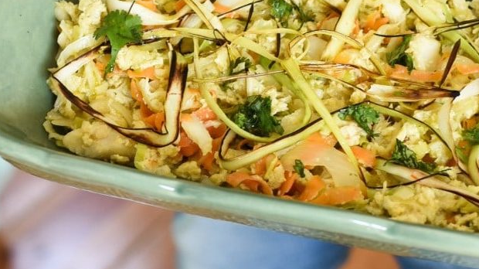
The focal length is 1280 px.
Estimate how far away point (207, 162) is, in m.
0.632
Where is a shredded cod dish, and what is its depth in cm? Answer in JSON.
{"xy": [296, 82], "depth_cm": 64.1}
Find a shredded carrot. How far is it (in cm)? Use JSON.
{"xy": [249, 182], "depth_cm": 61.3}
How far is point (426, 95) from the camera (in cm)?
64.2
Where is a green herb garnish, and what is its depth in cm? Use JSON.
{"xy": [119, 32], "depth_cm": 65.9}
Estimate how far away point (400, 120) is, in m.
0.641
